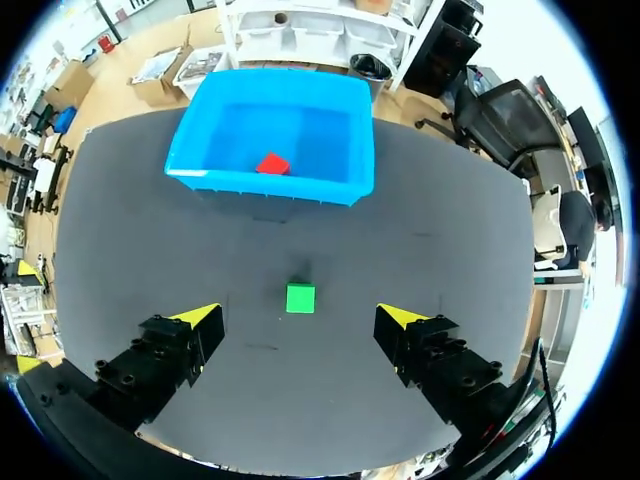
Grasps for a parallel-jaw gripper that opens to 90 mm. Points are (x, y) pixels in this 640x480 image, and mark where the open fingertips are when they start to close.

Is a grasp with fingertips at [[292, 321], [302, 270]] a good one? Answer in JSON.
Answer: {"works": true}

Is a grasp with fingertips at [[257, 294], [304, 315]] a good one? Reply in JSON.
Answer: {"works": false, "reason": "slips"}

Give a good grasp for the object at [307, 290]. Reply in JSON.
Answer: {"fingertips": [[278, 295], [321, 296]]}

